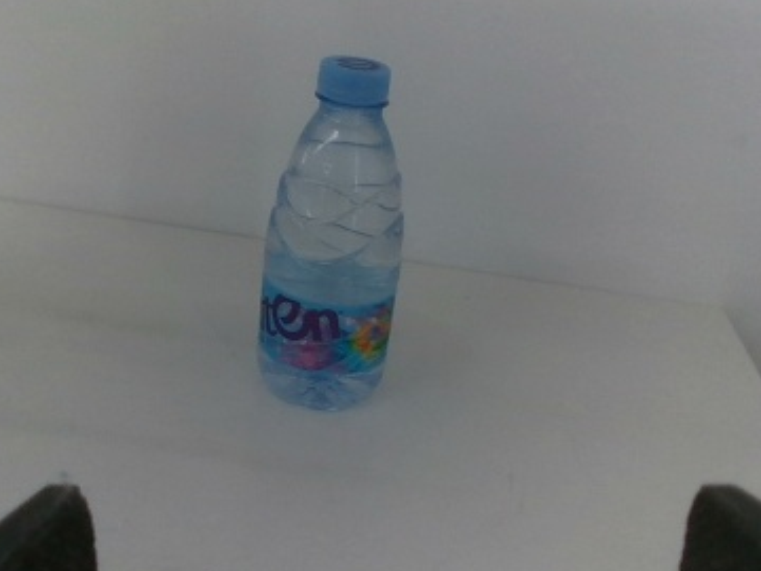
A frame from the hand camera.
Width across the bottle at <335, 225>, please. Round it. 6cm.
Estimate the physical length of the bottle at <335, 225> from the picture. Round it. 17cm.
